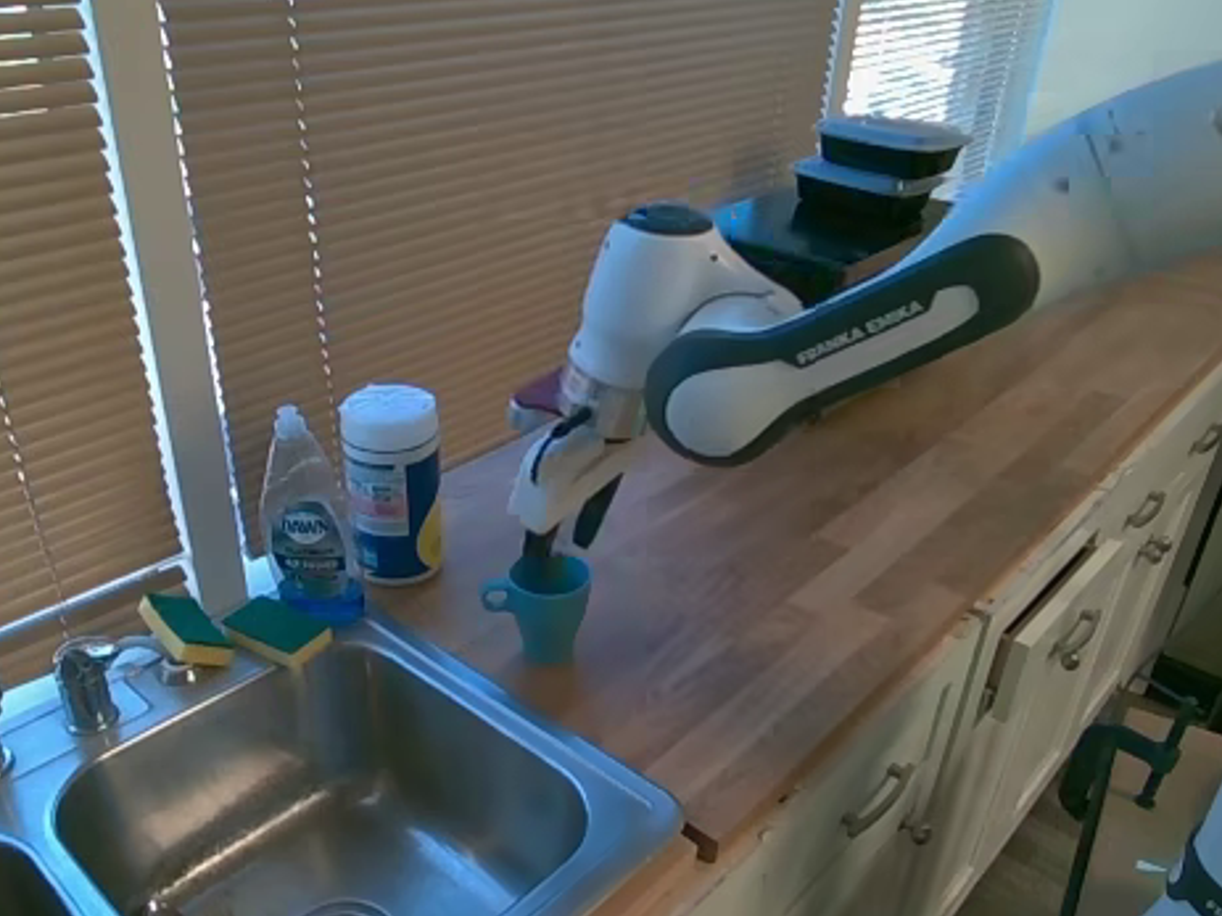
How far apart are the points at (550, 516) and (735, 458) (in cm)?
18.3
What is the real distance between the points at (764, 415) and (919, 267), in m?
0.13
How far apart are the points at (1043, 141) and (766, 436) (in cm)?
24.5
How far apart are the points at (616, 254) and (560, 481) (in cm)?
18.1
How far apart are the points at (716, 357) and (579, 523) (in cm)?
34.0
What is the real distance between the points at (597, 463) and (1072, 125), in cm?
41.3
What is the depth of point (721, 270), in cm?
78.6
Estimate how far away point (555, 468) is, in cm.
84.2
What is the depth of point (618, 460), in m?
0.94
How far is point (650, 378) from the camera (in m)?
0.75
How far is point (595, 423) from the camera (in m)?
0.86
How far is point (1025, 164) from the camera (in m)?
0.66
